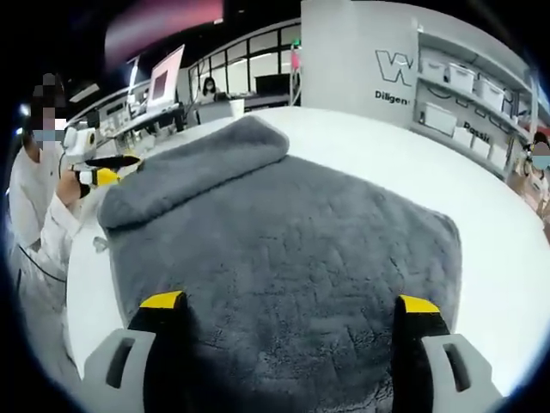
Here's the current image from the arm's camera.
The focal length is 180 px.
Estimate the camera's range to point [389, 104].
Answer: Around 71.2 inches
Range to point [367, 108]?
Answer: Around 80.9 inches
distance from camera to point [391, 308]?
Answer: Around 4.2 inches
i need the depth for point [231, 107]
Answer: Around 28.9 inches
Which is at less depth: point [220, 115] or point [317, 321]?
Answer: Point [317, 321]
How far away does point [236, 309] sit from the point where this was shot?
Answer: Around 4.5 inches
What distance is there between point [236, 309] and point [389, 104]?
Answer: Around 106.3 inches
